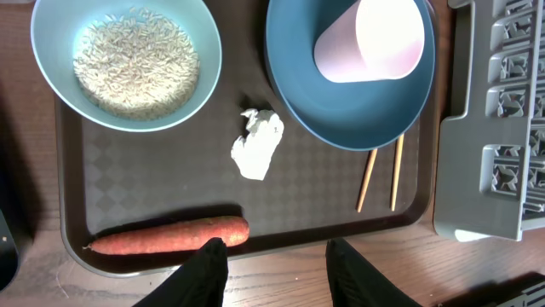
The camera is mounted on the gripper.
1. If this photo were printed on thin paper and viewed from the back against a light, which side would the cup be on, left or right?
left
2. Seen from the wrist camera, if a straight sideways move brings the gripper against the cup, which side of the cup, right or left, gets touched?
left
